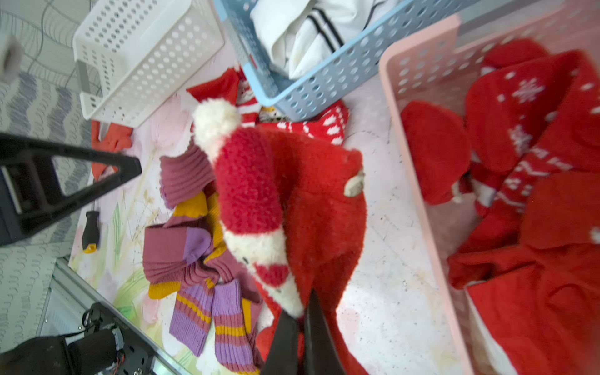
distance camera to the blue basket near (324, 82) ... 23.1 cm
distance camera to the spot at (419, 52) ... 18.5 cm
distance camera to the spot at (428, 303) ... 22.4 cm
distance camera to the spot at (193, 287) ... 34.6 cm
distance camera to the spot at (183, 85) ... 41.3 cm
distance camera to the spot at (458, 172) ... 15.9 cm
